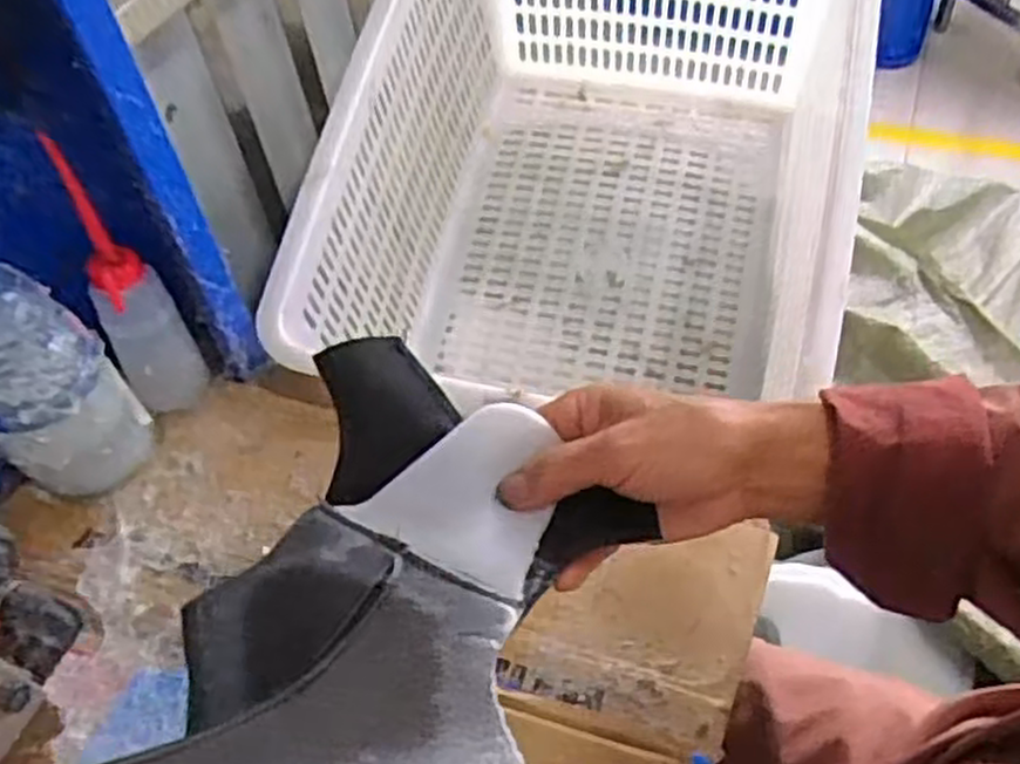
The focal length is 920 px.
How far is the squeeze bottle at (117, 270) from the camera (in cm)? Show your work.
Opposite edges: (38, 133), (188, 410)
Real size ≈ 20.1 cm
Size in the image = sqrt((188 - 38)^2 + (410 - 133)^2) = 315 px
Depth = focal length * real size / size in the image = 920 * 20.1 / 315 = 58.7 cm
